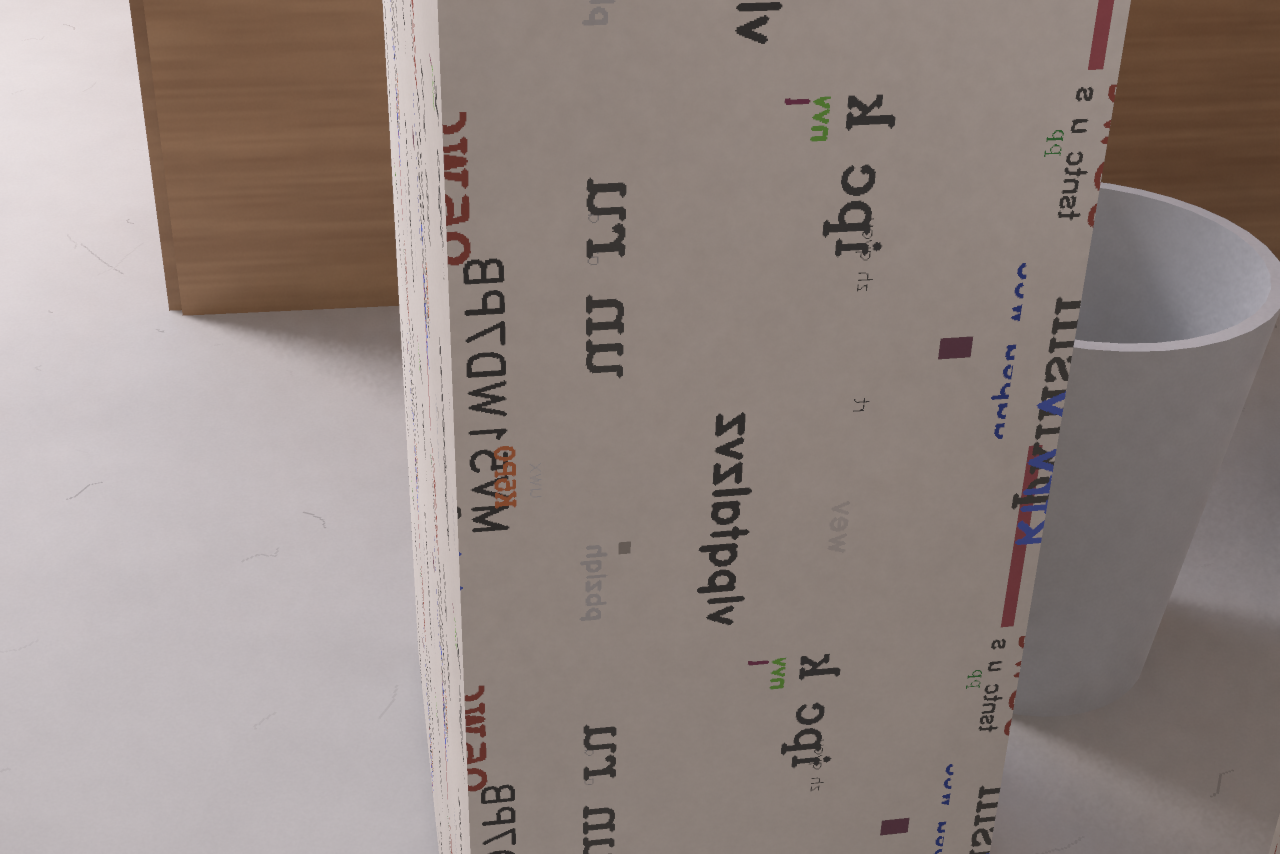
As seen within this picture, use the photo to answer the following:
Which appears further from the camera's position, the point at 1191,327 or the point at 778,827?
the point at 1191,327

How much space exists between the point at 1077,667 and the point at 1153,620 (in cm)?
1.9

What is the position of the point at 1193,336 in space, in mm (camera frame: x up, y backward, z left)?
(19, -372, -114)

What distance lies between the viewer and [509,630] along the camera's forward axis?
188mm

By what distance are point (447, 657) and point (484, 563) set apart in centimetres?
5.0

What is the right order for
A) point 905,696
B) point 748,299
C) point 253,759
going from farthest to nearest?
point 253,759 > point 905,696 > point 748,299

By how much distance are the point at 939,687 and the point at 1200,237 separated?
19.5 centimetres

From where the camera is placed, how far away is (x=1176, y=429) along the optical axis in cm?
32.9

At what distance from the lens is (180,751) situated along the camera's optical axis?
35.9 centimetres

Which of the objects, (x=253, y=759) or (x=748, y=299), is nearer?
(x=748, y=299)

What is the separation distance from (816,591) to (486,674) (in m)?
0.036

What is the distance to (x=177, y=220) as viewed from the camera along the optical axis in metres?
0.501

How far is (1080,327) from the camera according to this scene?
1.277 ft

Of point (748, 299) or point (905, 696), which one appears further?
point (905, 696)

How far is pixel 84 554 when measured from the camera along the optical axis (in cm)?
41.5

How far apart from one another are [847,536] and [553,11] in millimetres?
65

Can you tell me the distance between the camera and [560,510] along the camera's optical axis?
181 millimetres

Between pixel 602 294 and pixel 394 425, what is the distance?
11.98 inches

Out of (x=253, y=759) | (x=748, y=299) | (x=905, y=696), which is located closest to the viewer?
(x=748, y=299)

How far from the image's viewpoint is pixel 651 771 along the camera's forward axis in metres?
0.201

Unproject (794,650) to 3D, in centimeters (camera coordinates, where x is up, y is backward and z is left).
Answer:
(-2.4, -19.6, -1.7)

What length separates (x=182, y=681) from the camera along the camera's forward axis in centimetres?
37.7

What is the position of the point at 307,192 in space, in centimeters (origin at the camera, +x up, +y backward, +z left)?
(6.6, -50.2, 9.3)
